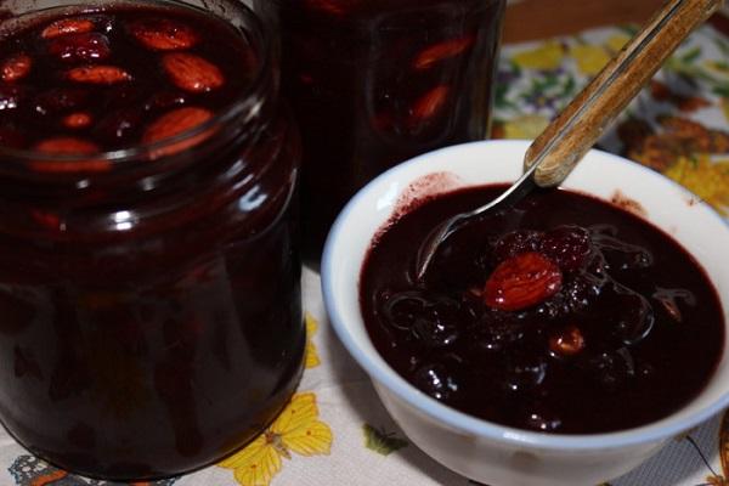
1. Work out how far the almond at (523, 282) is from the camera's viewpoint.
The camera is 41.4 cm from the almond at (523, 282).
2. Work out how far the almond floating in jar at (68, 151) is from the camera's viewpoint.
The camera is 38.3 cm from the almond floating in jar at (68, 151).
3. Work out how far point (146, 376) is from the camera's viewpoint.
The camera is 41.0 cm from point (146, 376).
4. Work out how far point (699, 229) is from the camera's viewpoint.
The camera is 44.6 cm from point (699, 229).
5. Work out how far point (481, 54) is from the camera's viewpoint.
The camera is 46.9 cm from point (481, 54).
6. Work out how far point (722, 342) is from the camera's viewpoint.
The camera is 41.9 cm from point (722, 342).
7. dist the almond at (523, 282) to the almond floating in jar at (68, 151)?
It's about 13.1 cm.
